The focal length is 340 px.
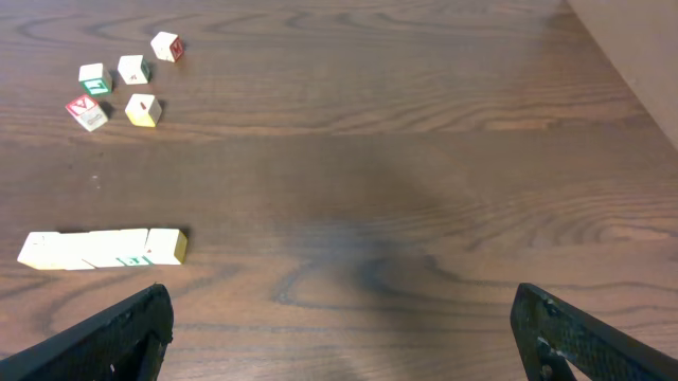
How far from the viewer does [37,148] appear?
44.4 cm

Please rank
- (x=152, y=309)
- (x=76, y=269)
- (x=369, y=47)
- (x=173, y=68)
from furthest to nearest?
(x=369, y=47) → (x=173, y=68) → (x=76, y=269) → (x=152, y=309)

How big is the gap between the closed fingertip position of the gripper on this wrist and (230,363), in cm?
29.1

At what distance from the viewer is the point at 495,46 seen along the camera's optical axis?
1.958 ft

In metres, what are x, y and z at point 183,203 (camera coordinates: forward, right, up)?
(0.414, -0.184, -0.018)

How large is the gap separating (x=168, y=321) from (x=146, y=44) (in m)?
0.593

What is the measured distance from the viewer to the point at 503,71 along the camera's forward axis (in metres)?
0.564

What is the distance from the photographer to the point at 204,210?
0.411 meters

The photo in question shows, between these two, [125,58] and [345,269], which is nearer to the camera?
[345,269]

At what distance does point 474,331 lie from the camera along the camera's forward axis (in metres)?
0.357

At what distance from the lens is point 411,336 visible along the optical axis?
352mm

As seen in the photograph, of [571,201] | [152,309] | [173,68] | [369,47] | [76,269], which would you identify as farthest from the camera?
[369,47]

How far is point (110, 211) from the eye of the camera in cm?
40.4

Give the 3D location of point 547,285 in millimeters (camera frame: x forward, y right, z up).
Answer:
(385, 239, -109)

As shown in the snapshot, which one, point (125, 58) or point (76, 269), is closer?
point (76, 269)

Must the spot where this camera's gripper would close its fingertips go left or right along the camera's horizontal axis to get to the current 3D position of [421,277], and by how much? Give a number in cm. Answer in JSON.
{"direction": "right", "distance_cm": 9.5}

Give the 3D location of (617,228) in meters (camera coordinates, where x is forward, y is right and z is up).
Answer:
(0.426, 0.352, -0.049)

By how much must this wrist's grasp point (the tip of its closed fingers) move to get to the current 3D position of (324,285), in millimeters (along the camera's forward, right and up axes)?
(279, -12, -70)

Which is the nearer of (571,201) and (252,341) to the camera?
(252,341)

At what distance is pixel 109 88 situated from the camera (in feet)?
1.626

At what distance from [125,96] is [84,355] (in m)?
0.530

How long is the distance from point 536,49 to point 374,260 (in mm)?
495

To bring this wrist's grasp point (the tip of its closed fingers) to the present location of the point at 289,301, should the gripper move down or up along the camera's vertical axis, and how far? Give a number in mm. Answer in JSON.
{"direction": "down", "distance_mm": 84}

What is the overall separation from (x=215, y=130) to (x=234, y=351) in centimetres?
28.4

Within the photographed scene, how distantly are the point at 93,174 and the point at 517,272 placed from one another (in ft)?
1.726

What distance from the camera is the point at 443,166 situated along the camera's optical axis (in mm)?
461

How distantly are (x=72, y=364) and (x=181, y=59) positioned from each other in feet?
1.866
